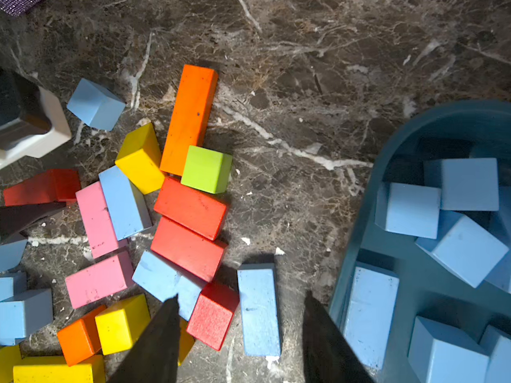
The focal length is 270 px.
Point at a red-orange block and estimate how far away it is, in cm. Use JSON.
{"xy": [77, 336], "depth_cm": 23.0}
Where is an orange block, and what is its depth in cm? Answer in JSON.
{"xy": [199, 78], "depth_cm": 23.4}
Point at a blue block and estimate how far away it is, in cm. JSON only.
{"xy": [467, 177], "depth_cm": 16.8}
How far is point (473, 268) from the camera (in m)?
0.165
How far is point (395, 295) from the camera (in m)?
0.187
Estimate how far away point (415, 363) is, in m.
0.183
